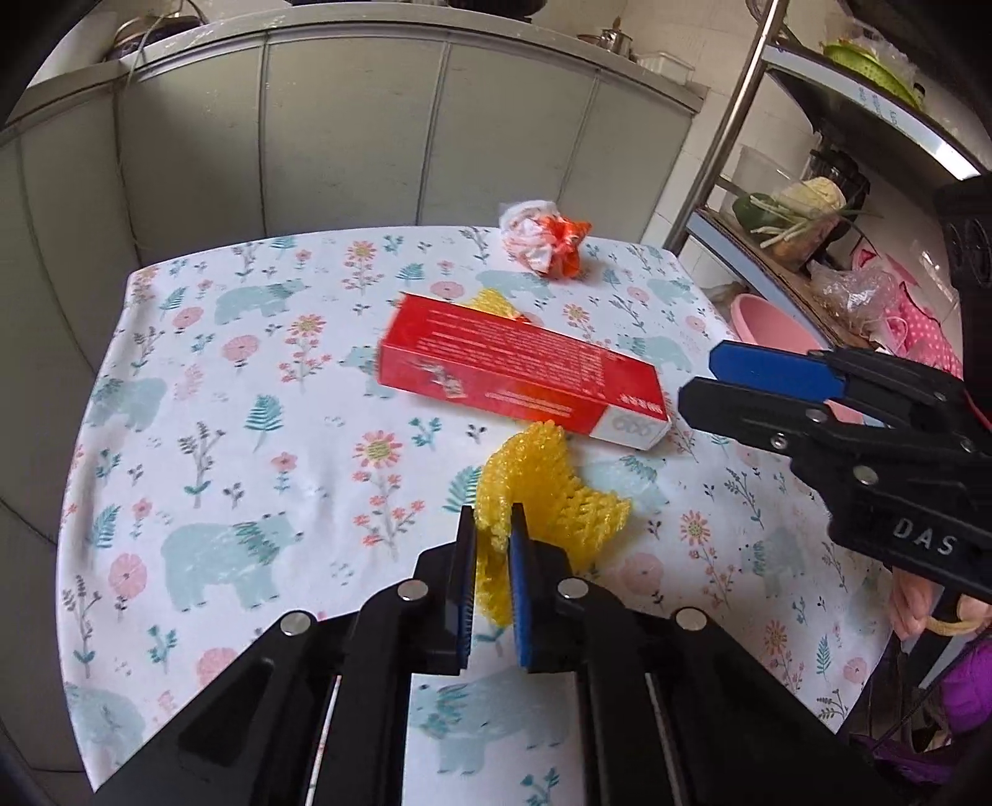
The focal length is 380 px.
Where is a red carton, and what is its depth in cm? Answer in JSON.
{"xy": [442, 351], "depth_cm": 15.8}
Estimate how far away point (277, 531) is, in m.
0.131
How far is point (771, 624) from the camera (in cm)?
14.3
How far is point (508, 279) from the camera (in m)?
0.270
